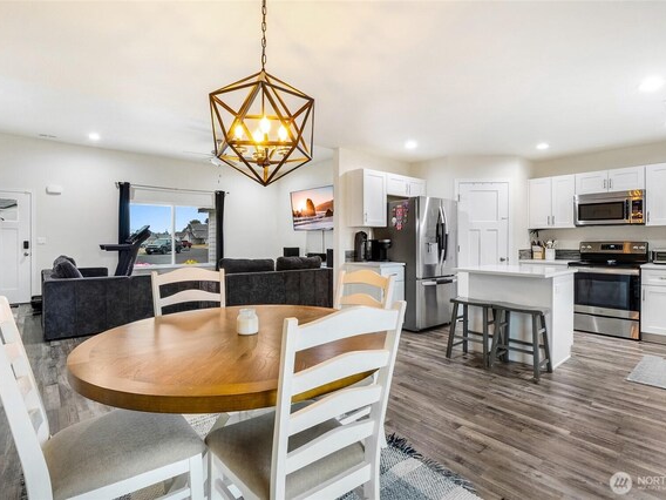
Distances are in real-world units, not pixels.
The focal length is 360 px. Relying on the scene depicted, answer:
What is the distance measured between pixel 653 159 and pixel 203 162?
24.7ft

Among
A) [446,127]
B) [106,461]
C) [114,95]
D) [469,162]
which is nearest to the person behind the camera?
[106,461]

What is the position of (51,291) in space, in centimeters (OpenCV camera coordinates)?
(-306, 45, 405)

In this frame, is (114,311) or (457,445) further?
(114,311)

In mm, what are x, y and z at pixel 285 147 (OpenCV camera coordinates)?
(-248, -541, 1931)

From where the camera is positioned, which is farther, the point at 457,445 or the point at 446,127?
the point at 446,127

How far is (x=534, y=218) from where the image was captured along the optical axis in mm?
5456

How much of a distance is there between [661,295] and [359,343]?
4.42 m

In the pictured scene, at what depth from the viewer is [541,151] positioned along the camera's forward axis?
518 cm

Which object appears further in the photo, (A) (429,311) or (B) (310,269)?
(B) (310,269)

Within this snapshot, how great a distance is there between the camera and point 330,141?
4.83m

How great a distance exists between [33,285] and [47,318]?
2.81 m

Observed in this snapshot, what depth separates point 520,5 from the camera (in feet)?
6.62

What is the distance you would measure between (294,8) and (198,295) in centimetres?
179

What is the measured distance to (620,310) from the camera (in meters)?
4.24

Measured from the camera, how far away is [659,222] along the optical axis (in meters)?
4.33

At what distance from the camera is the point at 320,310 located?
6.92 feet

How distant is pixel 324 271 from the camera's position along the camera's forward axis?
223 inches

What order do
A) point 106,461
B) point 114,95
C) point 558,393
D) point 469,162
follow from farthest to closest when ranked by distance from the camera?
point 469,162 > point 114,95 > point 558,393 > point 106,461

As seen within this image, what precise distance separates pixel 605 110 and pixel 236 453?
14.3 feet

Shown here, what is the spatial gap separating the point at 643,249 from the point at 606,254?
1.25 feet

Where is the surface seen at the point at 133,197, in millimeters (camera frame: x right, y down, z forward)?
(-3786, -989, 7029)

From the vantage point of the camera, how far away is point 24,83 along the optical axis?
381 cm
